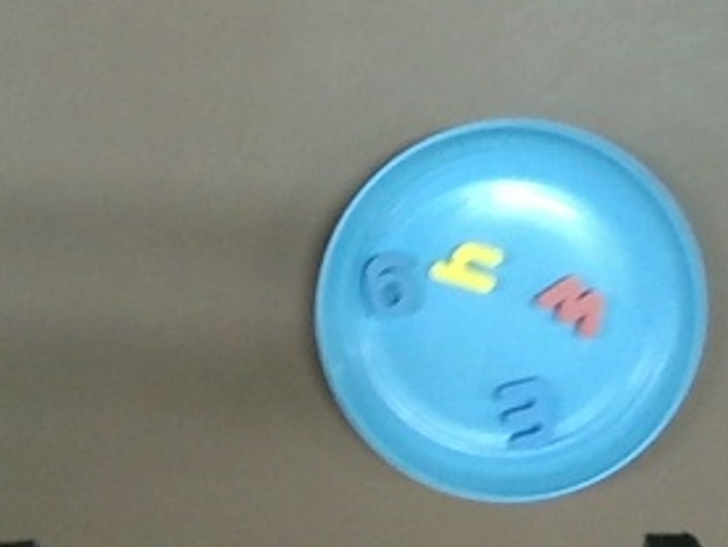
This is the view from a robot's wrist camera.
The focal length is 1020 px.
i wonder if the blue plate is wider than 40 centimeters
1) Yes
2) No

2

What's the distance from my viewpoint to the blue plate?
1) 53.6 centimeters
2) 34.8 centimeters

1

